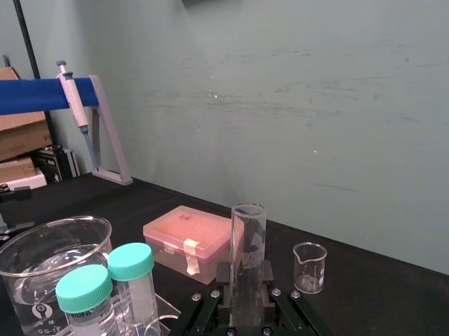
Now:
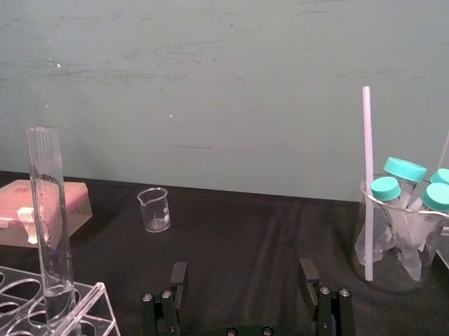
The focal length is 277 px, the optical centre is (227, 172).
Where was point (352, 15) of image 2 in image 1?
out of view
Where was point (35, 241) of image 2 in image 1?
[192, 273]
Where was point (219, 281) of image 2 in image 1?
out of view
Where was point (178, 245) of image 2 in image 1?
[335, 319]
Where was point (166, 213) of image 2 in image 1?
[322, 276]
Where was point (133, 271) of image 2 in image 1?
out of view
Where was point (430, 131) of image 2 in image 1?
out of view
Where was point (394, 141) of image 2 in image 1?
out of view
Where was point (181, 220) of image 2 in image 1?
[335, 285]
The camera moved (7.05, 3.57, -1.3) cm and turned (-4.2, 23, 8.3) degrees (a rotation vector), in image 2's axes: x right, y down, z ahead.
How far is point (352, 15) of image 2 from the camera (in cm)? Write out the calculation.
Same point in image 1: out of view, so can't triangulate
Estimated depth ≈ 55.2 cm
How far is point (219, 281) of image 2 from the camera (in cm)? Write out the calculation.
Same point in image 1: out of view, so can't triangulate
Estimated depth ≈ 29.0 cm
